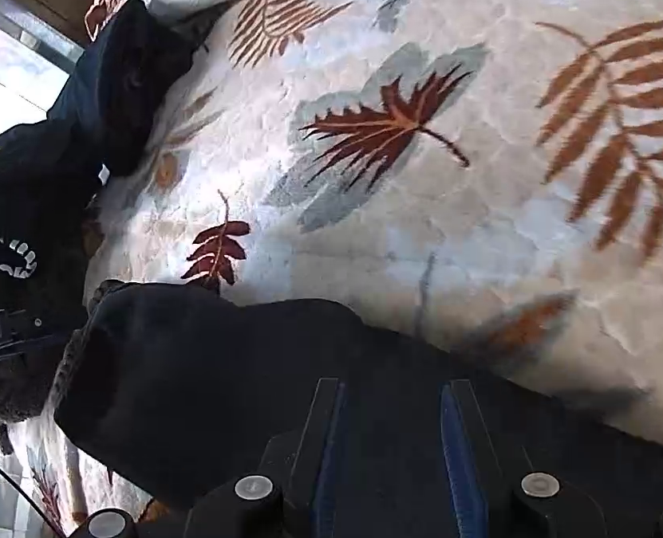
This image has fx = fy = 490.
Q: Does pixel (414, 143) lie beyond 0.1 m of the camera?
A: yes
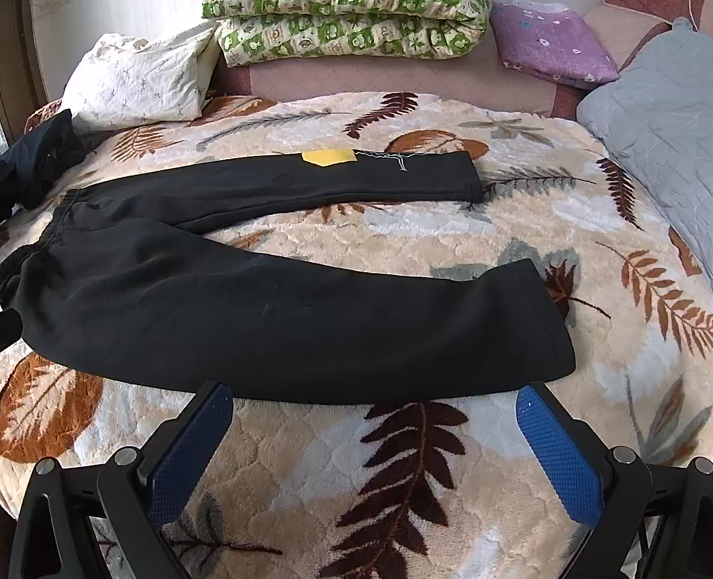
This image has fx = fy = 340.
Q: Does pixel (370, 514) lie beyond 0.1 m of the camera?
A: yes
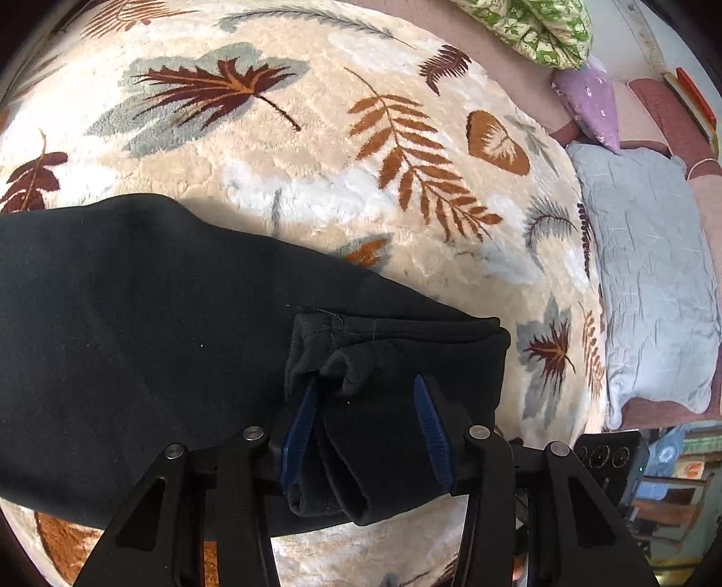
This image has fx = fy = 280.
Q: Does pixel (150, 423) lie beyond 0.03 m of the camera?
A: yes
